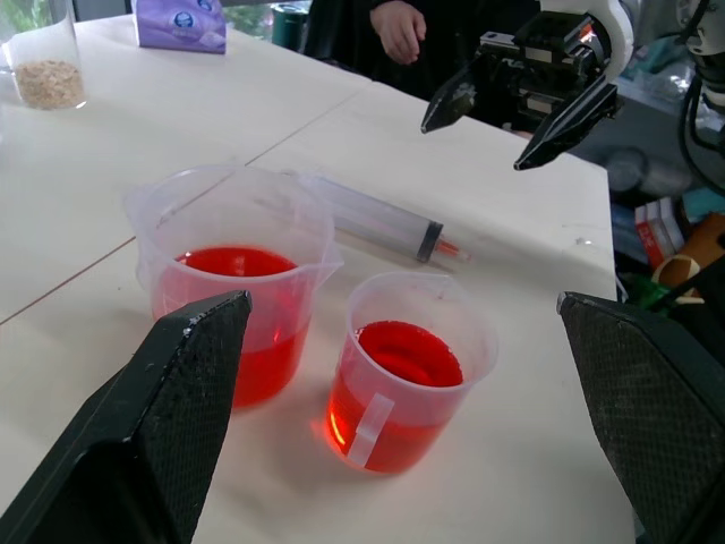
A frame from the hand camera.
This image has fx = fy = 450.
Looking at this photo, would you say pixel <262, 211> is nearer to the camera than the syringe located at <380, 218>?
Yes.
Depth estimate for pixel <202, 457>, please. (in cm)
Pixel <202, 457> sits about 7.4 cm away.
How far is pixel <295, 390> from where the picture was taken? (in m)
It's roughly 0.273 m from the lens.
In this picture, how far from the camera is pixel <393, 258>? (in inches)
That's 15.1 in.
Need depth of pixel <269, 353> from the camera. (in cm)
It's about 23.4 cm away.
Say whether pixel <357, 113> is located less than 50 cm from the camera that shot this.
No.
